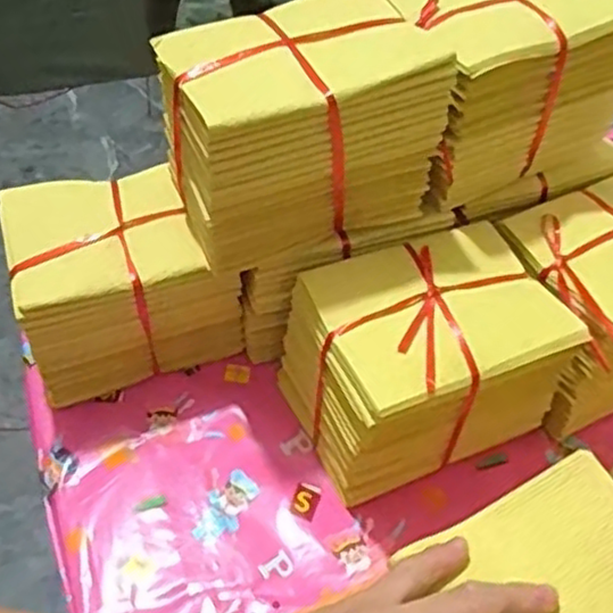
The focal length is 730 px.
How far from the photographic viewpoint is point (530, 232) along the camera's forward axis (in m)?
0.56

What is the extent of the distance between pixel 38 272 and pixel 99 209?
0.07 metres

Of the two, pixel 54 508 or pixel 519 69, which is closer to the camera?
pixel 519 69

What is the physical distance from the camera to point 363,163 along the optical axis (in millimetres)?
478

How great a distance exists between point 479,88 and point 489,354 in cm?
17.1

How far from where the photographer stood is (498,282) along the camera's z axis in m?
0.52

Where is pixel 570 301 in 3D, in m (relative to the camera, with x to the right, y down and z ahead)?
(0.181, -0.005, 0.531)

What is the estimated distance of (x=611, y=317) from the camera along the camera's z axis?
1.681ft

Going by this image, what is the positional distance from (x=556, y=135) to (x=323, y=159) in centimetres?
20.8

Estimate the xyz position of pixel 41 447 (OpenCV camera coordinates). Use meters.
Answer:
(-0.206, 0.109, 0.566)

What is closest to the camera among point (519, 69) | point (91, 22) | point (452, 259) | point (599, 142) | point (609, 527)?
point (609, 527)

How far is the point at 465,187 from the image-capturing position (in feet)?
1.82

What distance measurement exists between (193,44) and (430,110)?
16.2 cm

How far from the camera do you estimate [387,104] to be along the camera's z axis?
1.471 ft

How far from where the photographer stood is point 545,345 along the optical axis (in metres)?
0.49

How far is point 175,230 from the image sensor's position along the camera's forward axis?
537 mm

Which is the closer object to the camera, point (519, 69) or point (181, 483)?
point (519, 69)

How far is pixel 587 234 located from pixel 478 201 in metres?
0.08

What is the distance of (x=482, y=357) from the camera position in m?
0.49

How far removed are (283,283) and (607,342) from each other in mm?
222

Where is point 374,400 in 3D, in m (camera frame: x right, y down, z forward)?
(0.041, 0.057, 0.466)

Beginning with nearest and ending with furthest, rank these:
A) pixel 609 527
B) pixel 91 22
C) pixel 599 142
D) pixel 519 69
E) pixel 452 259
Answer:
pixel 609 527
pixel 519 69
pixel 452 259
pixel 599 142
pixel 91 22

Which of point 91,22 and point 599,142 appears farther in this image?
point 91,22
